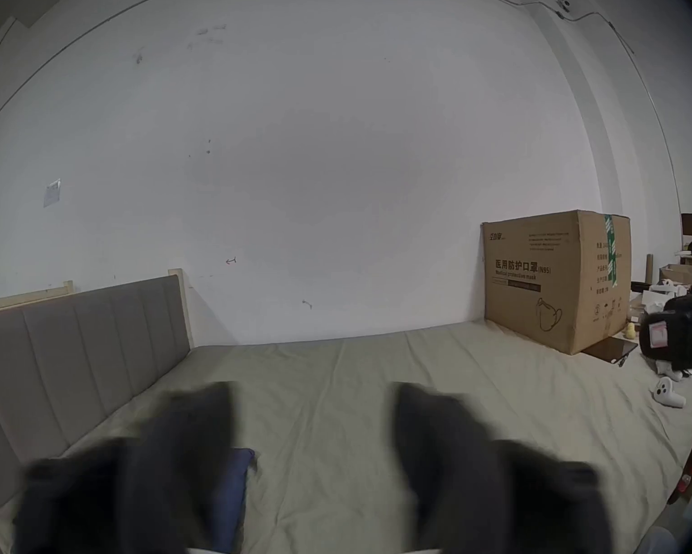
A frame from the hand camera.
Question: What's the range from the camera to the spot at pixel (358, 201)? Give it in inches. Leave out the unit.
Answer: 44.6

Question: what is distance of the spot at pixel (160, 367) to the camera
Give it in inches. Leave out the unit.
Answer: 29.3

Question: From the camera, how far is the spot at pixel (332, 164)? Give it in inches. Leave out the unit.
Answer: 43.3

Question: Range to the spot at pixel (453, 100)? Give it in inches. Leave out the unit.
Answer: 44.5

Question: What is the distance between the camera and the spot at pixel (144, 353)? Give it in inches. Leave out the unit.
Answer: 26.4

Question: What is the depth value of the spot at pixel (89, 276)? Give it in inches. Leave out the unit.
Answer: 37.5

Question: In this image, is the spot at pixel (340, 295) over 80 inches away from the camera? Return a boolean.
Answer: false

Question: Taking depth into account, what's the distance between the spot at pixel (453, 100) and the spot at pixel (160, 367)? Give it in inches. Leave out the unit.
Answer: 74.2

